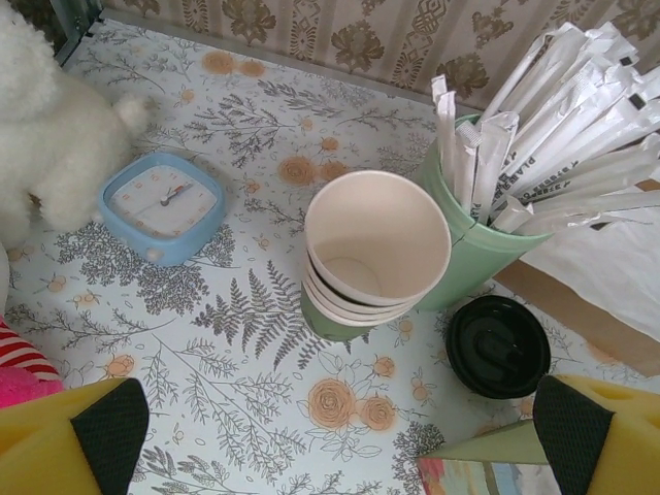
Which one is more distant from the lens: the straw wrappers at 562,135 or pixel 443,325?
pixel 443,325

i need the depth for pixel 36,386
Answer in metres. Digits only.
0.248

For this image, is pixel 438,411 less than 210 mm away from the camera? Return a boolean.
false

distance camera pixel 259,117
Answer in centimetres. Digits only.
46.3

